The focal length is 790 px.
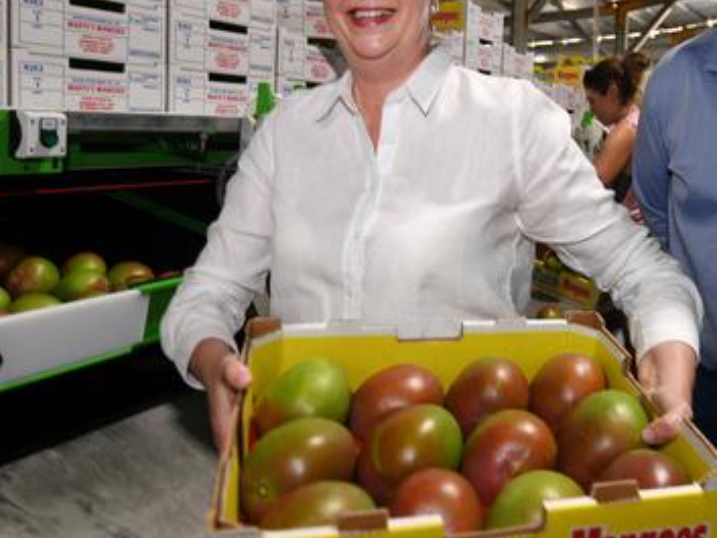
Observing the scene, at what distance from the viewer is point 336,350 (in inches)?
50.8

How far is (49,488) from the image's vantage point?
239 centimetres

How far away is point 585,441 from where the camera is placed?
108 cm

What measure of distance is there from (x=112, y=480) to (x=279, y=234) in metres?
1.40

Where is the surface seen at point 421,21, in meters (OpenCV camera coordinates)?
(0.12, -0.48, 1.49)

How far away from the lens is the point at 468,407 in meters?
1.20

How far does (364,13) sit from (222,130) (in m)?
1.52

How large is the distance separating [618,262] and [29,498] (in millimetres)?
1810

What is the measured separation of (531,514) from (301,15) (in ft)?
9.60

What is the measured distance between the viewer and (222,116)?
2812mm

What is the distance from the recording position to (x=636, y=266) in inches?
54.6

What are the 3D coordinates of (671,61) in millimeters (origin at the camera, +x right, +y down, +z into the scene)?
(749, -497, 1875)

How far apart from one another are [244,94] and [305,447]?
7.15 ft

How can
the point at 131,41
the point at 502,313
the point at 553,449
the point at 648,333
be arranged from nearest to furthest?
the point at 553,449 < the point at 648,333 < the point at 502,313 < the point at 131,41

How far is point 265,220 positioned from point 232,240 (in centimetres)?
7

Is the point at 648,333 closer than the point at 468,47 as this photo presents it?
Yes

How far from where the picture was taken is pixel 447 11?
4.99 m

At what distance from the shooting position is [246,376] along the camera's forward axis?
3.59 ft

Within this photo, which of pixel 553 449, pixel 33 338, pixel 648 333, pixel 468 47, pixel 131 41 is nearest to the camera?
pixel 553 449

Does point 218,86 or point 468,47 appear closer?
point 218,86

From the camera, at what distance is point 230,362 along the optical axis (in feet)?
3.69

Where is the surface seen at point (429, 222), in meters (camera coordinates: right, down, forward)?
(0.13, -0.08, 1.41)

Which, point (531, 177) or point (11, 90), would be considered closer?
point (531, 177)
